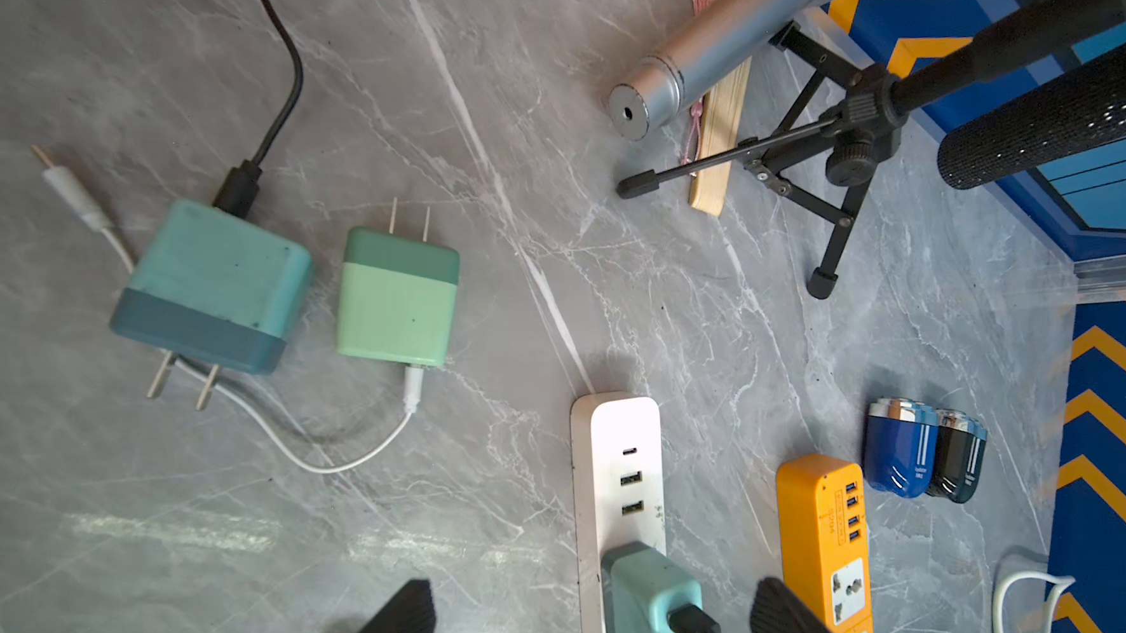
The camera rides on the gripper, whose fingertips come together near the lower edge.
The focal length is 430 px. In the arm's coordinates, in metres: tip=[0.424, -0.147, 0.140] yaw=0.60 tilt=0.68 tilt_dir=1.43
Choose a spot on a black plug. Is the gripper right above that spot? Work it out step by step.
Black plug: pixel (692, 625)
Where the gripper would land: (473, 476)
Error right in the image ~ 0.063 m
Error up in the image ~ -0.043 m
Image right, in the arm's axes = (cos(yaw), sin(yaw)) = (cos(0.60), sin(0.60)) = (0.825, 0.565)
Image up, in the arm's axes = (-sin(yaw), cos(yaw)) = (-0.565, 0.825)
Move = error right * image right + error up * image up = 0.063 * (0.825, 0.565) + (-0.043) * (-0.565, 0.825) = (0.076, 0.000) m
Target = tip + move = (0.424, -0.147) + (0.076, 0.000) = (0.500, -0.147) m
Length of the move = sqrt(0.076**2 + 0.000**2) = 0.076 m
Lined up (within 0.02 m)? 0.076 >= 0.02, so no
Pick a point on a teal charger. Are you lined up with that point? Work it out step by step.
Teal charger: pixel (210, 301)
Where the gripper would land: (473, 476)
Error right in the image ~ -0.091 m
Error up in the image ~ 0.069 m
Image right, in the arm's axes = (cos(yaw), sin(yaw)) = (cos(0.60), sin(0.60)) = (0.825, 0.565)
Image up, in the arm's axes = (-sin(yaw), cos(yaw)) = (-0.565, 0.825)
Move = error right * image right + error up * image up = -0.091 * (0.825, 0.565) + 0.069 * (-0.565, 0.825) = (-0.114, 0.006) m
Target = tip + move = (0.424, -0.147) + (-0.114, 0.006) = (0.310, -0.141) m
Length of the move = sqrt((-0.114)**2 + 0.006**2) = 0.114 m
Lined up (within 0.02 m)? 0.114 >= 0.02, so no
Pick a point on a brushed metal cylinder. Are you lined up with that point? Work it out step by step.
Brushed metal cylinder: pixel (747, 15)
Where the gripper would land: (473, 476)
Error right in the image ~ 0.134 m
Error up in the image ~ 0.224 m
Image right, in the arm's axes = (cos(yaw), sin(yaw)) = (cos(0.60), sin(0.60)) = (0.825, 0.565)
Image up, in the arm's axes = (-sin(yaw), cos(yaw)) = (-0.565, 0.825)
Move = error right * image right + error up * image up = 0.134 * (0.825, 0.565) + 0.224 * (-0.565, 0.825) = (-0.016, 0.261) m
Target = tip + move = (0.424, -0.147) + (-0.016, 0.261) = (0.408, 0.114) m
Length of the move = sqrt((-0.016)**2 + 0.261**2) = 0.261 m
Lined up (within 0.02 m)? 0.261 >= 0.02, so no
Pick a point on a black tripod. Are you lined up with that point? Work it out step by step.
Black tripod: pixel (858, 129)
Where the gripper would land: (473, 476)
Error right in the image ~ 0.160 m
Error up in the image ~ 0.153 m
Image right, in the arm's axes = (cos(yaw), sin(yaw)) = (cos(0.60), sin(0.60)) = (0.825, 0.565)
Image up, in the arm's axes = (-sin(yaw), cos(yaw)) = (-0.565, 0.825)
Move = error right * image right + error up * image up = 0.160 * (0.825, 0.565) + 0.153 * (-0.565, 0.825) = (0.046, 0.217) m
Target = tip + move = (0.424, -0.147) + (0.046, 0.217) = (0.470, 0.070) m
Length of the move = sqrt(0.046**2 + 0.217**2) = 0.222 m
Lined up (within 0.02 m)? 0.222 >= 0.02, so no
